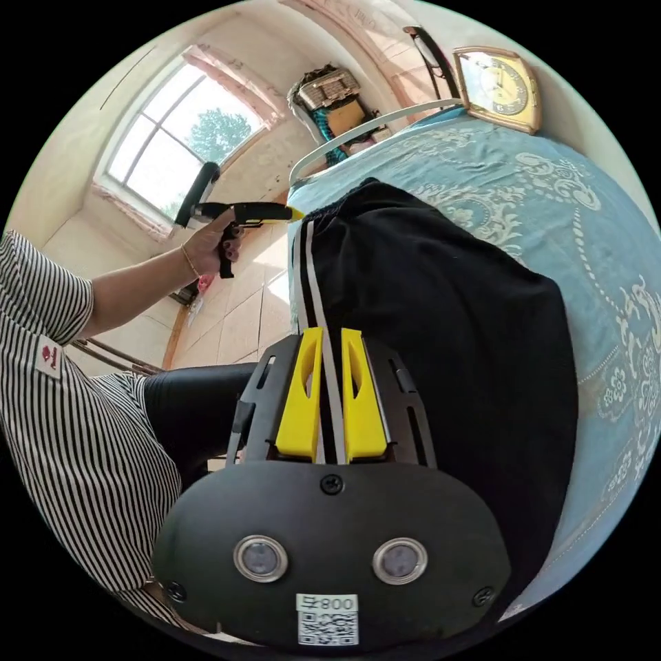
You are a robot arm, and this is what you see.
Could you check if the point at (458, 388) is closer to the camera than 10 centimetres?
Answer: no
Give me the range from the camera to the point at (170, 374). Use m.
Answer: approx. 0.32 metres
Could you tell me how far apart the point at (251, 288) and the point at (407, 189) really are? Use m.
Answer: approx. 1.82 metres
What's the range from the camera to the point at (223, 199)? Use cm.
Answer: approx. 235 centimetres
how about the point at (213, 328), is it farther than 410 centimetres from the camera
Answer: no
